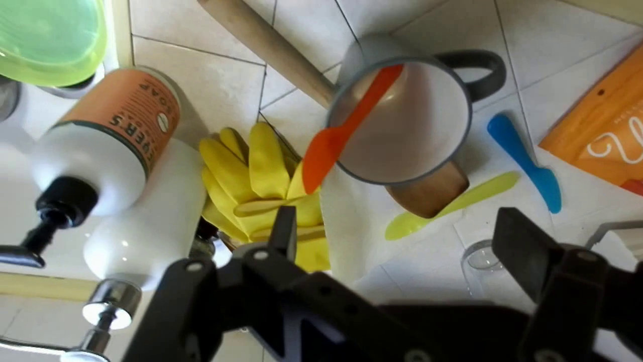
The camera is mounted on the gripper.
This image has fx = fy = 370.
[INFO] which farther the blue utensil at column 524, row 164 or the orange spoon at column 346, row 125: The blue utensil
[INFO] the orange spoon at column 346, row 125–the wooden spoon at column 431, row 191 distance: 16.8 cm
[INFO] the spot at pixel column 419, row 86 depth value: 28.9 cm
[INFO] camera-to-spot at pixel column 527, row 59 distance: 31.9 cm
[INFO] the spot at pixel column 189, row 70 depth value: 31.5 cm
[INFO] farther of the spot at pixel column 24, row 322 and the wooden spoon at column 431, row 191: The spot at pixel column 24, row 322
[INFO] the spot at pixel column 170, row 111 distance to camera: 30.1 cm
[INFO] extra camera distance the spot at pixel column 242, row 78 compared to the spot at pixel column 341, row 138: 7.1 cm
